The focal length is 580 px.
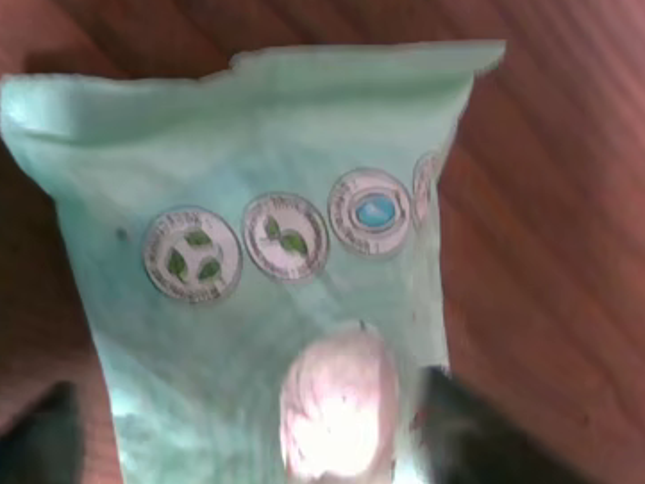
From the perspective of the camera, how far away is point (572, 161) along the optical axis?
17.1cm

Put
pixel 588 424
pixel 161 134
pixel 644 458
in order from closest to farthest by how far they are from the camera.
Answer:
pixel 161 134, pixel 588 424, pixel 644 458

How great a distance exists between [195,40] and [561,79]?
0.102 meters

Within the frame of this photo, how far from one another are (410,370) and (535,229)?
0.291 feet

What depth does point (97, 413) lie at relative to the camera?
0.111 meters

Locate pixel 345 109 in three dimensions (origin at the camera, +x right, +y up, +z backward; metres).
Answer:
(0.003, 0.021, -0.091)

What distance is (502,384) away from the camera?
0.182 meters

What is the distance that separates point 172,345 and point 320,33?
0.226ft

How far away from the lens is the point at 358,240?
0.091m

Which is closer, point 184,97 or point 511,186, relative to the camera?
point 184,97

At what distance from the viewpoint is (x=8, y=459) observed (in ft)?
0.216

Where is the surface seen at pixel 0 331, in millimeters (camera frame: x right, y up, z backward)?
(-57, -16, -96)

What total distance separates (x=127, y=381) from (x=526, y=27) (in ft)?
0.406

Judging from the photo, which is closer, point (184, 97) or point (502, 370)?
point (184, 97)

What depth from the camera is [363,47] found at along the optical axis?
4.80 inches

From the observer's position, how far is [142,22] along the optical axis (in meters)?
0.095

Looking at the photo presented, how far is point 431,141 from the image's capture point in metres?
0.098

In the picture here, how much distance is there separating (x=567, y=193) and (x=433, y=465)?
0.107 metres

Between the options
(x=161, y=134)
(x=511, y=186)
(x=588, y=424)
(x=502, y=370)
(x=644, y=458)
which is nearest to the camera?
(x=161, y=134)

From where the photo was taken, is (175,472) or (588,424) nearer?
(175,472)

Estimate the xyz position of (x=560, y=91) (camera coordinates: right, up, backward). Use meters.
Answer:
(0.061, 0.039, -0.160)

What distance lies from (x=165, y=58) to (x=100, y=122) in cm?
2.7

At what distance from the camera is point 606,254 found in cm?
19.3
